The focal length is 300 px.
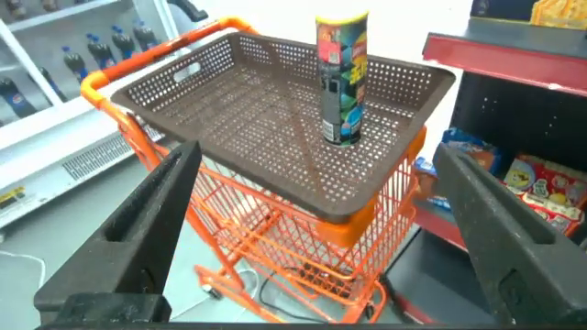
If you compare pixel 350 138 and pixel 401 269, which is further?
pixel 401 269

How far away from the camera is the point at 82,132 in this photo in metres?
1.352

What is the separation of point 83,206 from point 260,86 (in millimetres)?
1254

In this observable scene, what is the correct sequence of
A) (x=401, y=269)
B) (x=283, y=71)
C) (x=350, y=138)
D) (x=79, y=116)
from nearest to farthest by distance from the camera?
1. (x=350, y=138)
2. (x=283, y=71)
3. (x=401, y=269)
4. (x=79, y=116)

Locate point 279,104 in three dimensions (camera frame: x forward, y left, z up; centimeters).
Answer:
(60.1, 2.8, 12.3)

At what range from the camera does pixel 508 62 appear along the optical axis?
43.6cm

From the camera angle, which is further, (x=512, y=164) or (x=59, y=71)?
(x=59, y=71)

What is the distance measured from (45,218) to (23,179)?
9.64 inches

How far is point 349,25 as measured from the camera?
0.368 m

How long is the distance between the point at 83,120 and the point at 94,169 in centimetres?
24.6

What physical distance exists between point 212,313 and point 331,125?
92.3 cm

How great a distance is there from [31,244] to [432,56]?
1.675 metres

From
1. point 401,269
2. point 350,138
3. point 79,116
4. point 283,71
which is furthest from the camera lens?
point 79,116

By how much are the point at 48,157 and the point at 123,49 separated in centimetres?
56.2

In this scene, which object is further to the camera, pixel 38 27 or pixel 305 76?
pixel 38 27

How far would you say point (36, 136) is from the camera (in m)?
1.246

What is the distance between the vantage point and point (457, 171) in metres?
0.106

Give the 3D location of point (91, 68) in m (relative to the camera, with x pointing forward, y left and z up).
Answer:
(1.364, 0.898, 0.443)

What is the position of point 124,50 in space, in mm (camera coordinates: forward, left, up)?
(1395, 769, 533)

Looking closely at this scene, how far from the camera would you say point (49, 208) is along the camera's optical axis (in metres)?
1.454

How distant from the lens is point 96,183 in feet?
4.990

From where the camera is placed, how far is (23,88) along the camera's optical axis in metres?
1.208

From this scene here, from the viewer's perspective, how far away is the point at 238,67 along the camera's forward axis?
28.10 inches
